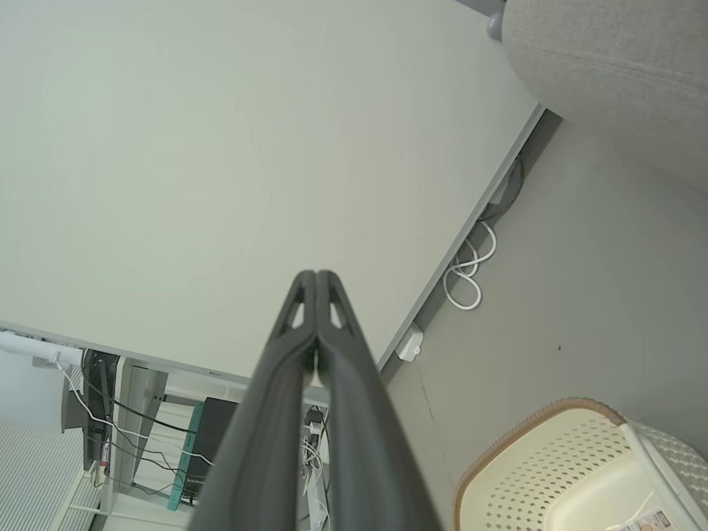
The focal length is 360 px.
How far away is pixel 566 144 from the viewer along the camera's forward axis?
70.5 cm

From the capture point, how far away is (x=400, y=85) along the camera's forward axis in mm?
635

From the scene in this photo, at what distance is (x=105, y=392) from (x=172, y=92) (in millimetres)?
893

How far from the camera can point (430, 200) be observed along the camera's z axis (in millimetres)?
761

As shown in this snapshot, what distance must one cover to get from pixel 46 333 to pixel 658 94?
44.72 inches

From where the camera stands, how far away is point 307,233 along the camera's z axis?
76.1 cm

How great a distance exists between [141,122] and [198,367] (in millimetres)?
619

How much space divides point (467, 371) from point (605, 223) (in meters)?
0.385

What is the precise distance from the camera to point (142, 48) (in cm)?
53.9

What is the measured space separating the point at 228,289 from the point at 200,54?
0.475 m

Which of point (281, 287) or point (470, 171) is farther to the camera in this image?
point (281, 287)

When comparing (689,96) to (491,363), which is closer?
(689,96)

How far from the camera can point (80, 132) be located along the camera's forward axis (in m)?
0.587

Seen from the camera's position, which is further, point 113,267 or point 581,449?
point 113,267

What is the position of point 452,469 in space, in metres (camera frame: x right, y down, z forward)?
(0.197, 0.412, 0.743)

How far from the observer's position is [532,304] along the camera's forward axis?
0.678 meters

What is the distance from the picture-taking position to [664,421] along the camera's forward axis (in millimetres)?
440

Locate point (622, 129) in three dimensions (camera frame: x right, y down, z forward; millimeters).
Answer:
(197, -100, 275)

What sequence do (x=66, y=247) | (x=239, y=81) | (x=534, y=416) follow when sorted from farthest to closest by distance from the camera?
(x=66, y=247), (x=239, y=81), (x=534, y=416)

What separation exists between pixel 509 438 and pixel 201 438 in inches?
71.35

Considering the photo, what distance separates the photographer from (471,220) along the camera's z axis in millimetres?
801

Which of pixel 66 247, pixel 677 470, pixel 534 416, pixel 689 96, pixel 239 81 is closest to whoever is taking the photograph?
pixel 689 96

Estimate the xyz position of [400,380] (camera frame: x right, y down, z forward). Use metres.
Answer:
(0.126, 0.322, 1.030)
